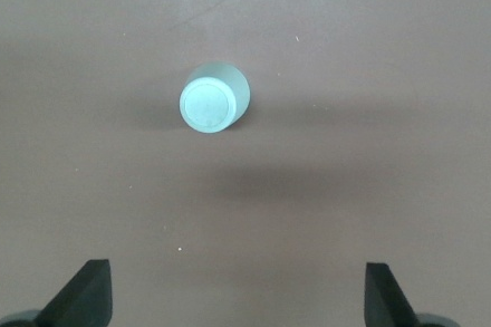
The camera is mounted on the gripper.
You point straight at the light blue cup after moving 0.041 meters left and 0.050 meters up.
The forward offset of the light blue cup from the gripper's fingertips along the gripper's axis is 0.264 meters.
